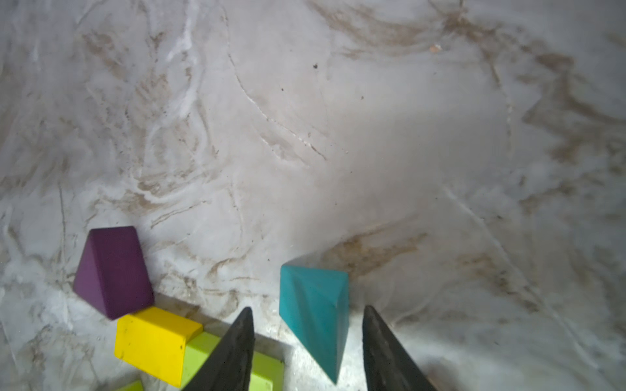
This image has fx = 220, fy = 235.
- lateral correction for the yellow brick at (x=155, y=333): 9.8cm left
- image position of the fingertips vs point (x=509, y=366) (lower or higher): higher
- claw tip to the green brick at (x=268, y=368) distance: 5.2cm
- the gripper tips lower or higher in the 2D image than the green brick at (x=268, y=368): higher
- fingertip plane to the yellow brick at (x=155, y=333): 2.5cm
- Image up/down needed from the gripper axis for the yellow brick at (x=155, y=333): down
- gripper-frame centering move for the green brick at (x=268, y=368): 2.3cm left; 4.7cm down
